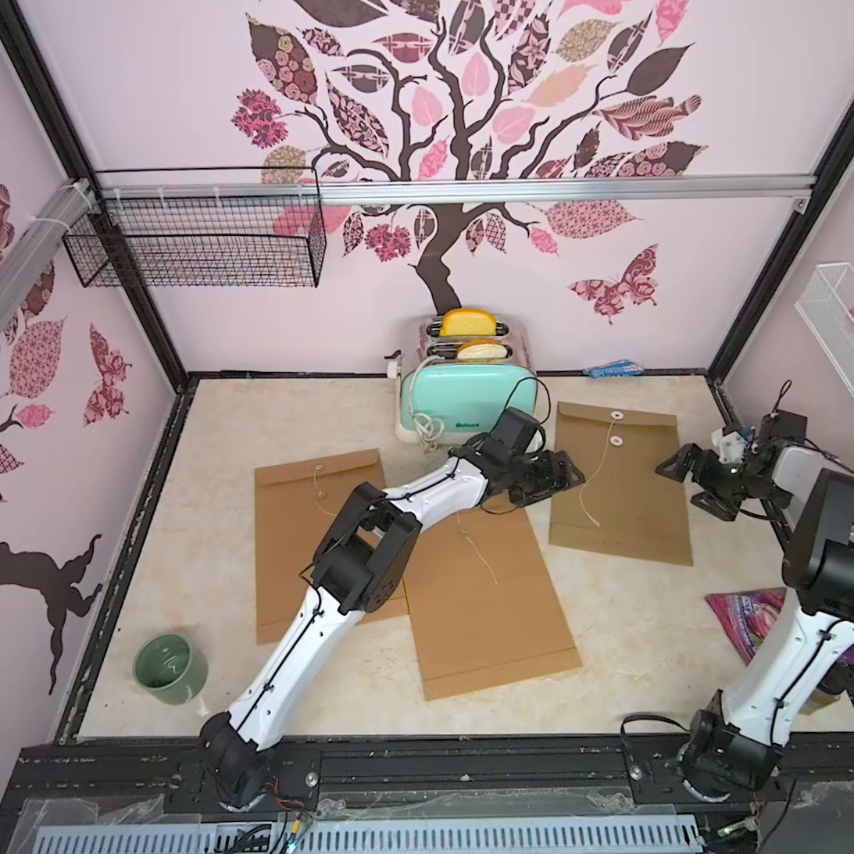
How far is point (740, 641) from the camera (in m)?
0.851
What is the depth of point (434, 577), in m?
0.932
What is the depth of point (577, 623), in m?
0.891
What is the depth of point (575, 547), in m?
0.974
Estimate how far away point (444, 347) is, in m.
1.040
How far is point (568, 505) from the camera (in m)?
1.024
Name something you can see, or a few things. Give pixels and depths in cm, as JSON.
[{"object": "yellow bread slice", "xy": [456, 323], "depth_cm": 104.4}]
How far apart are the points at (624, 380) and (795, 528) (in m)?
0.665
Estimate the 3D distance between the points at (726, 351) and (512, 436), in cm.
64.9
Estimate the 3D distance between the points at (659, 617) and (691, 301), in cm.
63.2
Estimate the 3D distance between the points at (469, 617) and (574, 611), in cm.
16.9
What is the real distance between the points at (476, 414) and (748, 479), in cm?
43.5
